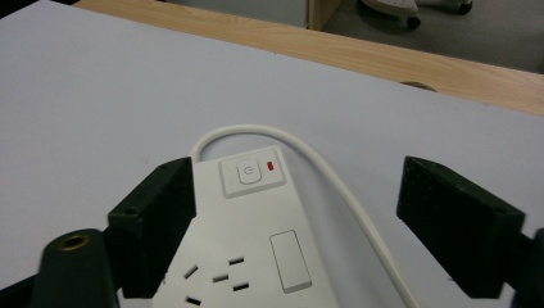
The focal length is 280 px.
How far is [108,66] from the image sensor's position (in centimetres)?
30.6

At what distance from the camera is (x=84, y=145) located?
0.761 ft

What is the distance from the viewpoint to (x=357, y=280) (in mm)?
156

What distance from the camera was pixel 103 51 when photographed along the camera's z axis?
32.6cm

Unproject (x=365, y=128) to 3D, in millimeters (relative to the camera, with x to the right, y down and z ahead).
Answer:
(76, -20, 226)

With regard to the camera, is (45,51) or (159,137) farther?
(45,51)

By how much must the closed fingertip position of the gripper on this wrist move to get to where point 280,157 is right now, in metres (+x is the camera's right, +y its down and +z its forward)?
(-0.003, -0.004, 0.069)

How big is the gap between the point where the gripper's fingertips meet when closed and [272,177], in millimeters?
58

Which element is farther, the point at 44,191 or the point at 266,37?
the point at 266,37

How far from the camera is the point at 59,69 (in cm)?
30.6

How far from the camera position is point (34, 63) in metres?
0.32

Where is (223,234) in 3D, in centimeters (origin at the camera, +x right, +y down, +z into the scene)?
(-2.6, 4.3, 15.0)

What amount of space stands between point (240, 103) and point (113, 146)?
113 mm

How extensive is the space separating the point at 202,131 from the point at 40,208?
4.96 inches

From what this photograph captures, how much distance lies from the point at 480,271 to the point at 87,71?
14.32 inches

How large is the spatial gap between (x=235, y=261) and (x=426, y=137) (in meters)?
0.17

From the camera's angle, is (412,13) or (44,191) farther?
(412,13)

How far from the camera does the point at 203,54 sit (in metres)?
0.31

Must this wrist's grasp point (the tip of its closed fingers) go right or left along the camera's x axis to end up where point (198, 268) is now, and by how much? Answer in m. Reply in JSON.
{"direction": "left", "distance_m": 0.046}

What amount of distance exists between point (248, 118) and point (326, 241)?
122 millimetres

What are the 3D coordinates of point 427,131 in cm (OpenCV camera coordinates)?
(12.4, -1.8, 22.1)

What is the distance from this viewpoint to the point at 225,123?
0.783 ft

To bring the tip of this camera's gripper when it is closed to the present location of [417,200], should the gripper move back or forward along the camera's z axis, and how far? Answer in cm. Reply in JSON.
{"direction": "back", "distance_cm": 2.1}

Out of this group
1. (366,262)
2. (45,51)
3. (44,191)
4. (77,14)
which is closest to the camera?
(366,262)

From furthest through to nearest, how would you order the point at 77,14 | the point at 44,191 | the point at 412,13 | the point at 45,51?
1. the point at 412,13
2. the point at 77,14
3. the point at 45,51
4. the point at 44,191

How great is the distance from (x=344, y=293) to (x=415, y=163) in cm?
9.5

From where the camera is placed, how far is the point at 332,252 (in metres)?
0.17
